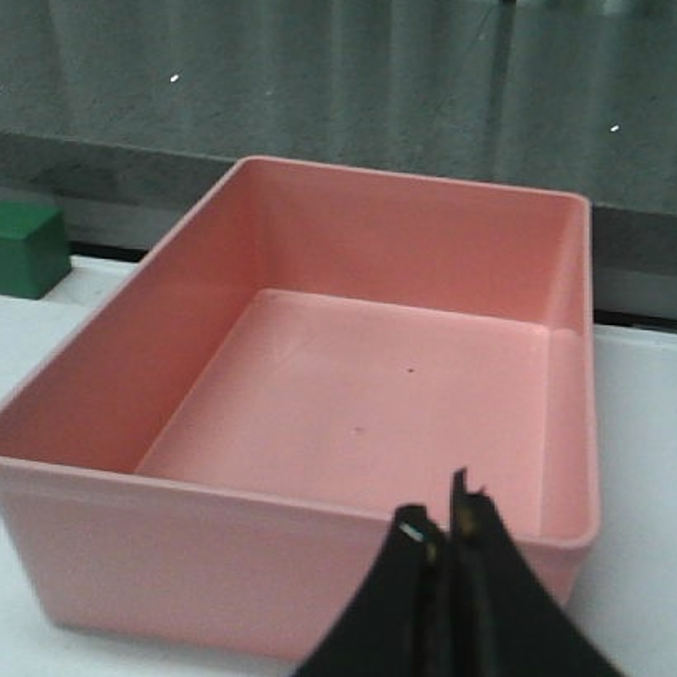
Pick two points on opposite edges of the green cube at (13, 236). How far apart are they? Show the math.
Actual size ≈ 7.3 cm
Endpoints: (6, 201), (26, 298)
Size in pixels = √((26 − 6)² + (298 − 201)²) = 99 px
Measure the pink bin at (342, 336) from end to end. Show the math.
Actual size ≈ 23.7 cm
Endpoints: (29, 377), (594, 445)
Size in pixels = √((594 − 29)² + (445 − 377)²) = 569 px
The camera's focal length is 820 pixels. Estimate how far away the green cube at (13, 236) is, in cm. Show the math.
Distance from the camera = focal length × actual size / size in pixels = 820 × 7.3 / 99 = 60.5 cm
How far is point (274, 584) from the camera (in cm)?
32.2
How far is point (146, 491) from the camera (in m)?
0.30
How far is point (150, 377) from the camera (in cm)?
44.5
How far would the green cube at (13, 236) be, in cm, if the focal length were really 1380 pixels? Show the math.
Distance from the camera = focal length × actual size / size in pixels = 1380 × 7.3 / 99 = 101.8 cm
